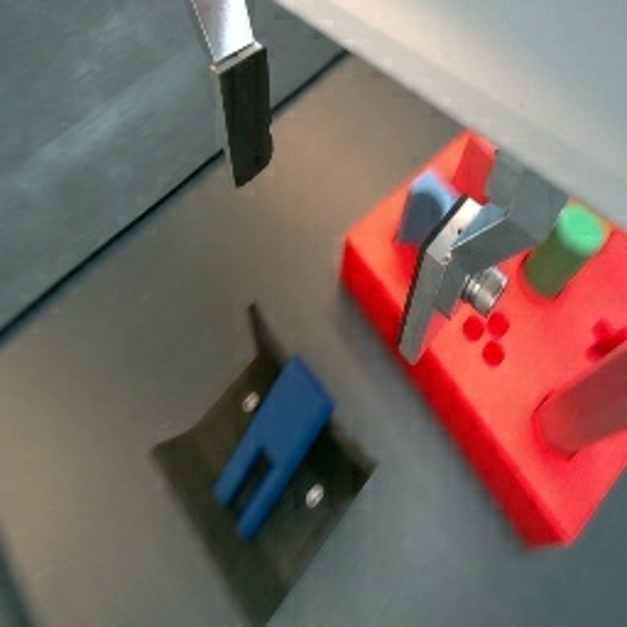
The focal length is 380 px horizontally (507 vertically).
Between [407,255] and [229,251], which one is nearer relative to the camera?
[407,255]

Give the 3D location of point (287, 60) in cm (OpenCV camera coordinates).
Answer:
(-2.1, -22.1, 44.1)

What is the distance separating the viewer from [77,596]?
27.6 centimetres

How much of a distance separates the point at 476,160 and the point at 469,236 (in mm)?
242

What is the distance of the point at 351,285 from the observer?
0.356 metres

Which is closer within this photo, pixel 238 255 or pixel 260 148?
pixel 260 148

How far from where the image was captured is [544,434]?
0.871 ft

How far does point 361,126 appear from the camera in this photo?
439 millimetres

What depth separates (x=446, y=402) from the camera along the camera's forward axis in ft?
0.994

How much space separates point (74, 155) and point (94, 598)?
0.929 feet

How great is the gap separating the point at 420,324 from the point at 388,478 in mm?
218

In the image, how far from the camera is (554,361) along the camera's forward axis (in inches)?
11.44

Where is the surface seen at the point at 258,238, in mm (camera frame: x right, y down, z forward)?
(-48, -56, 384)

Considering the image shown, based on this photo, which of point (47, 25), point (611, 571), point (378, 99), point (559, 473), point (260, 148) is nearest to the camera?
point (260, 148)

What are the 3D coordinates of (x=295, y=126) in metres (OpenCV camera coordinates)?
(-0.013, -0.161, 0.438)

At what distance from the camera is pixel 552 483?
25.9 cm

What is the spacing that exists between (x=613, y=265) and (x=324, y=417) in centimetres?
27.1

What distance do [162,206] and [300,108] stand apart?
0.179 metres

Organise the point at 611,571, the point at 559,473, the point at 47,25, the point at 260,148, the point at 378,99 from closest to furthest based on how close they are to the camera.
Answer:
the point at 260,148 < the point at 559,473 < the point at 611,571 < the point at 47,25 < the point at 378,99

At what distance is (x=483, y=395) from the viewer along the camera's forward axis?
0.280 metres

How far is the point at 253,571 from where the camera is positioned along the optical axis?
263 mm

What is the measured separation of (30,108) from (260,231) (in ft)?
0.710

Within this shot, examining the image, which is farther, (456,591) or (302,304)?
(302,304)
